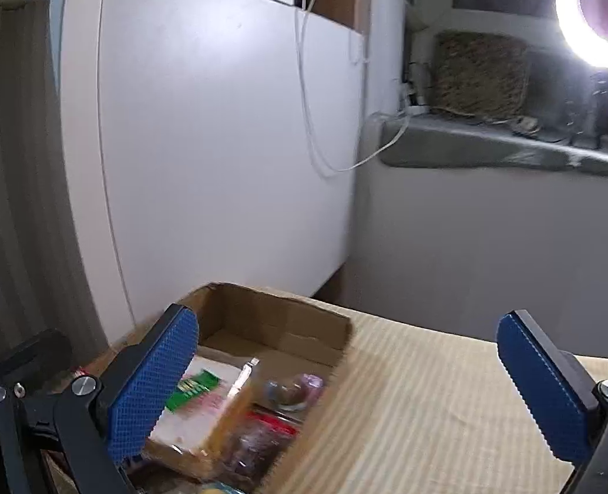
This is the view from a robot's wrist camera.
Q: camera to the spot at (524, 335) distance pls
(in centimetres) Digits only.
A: 8.5
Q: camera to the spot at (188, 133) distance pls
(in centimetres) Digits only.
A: 34.3
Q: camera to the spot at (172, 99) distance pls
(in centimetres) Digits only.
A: 31.1
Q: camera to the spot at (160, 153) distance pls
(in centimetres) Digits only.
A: 31.7
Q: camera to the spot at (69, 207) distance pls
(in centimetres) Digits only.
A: 23.8
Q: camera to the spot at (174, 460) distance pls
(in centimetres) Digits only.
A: 19.6
